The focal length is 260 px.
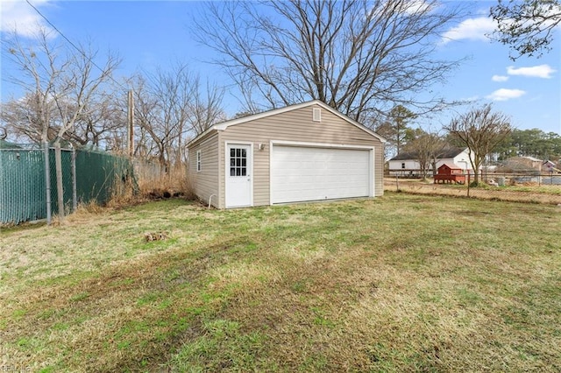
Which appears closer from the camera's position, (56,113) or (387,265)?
(387,265)

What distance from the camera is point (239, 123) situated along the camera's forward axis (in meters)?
8.00

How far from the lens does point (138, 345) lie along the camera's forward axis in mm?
1854

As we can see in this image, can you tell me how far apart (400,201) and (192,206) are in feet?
23.8

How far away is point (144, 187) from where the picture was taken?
1055cm

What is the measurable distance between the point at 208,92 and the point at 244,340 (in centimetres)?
1993

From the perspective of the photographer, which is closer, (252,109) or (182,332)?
(182,332)

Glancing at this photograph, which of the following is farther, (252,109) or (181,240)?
(252,109)

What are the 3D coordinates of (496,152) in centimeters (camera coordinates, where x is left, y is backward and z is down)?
(-3917, -4769, -612)

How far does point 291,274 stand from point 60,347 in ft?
6.86

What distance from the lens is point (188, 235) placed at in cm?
491

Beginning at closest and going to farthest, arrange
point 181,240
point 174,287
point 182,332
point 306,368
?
point 306,368, point 182,332, point 174,287, point 181,240

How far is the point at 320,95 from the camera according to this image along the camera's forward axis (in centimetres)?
1592

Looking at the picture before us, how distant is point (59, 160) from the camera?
5.61m

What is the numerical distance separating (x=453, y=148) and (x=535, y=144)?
33.7 meters

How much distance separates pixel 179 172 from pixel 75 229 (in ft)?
26.9

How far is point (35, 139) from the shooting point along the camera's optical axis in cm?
1797

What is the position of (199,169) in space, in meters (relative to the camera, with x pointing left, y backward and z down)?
(3.19, -10.35, -0.67)

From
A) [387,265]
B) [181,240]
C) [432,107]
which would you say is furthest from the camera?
[432,107]

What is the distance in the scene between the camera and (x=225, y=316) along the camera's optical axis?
87.5 inches

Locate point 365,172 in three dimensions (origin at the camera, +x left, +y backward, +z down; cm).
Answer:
(-341, -1060, -58)

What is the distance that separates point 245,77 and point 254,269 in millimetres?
15297

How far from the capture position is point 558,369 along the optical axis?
161 cm
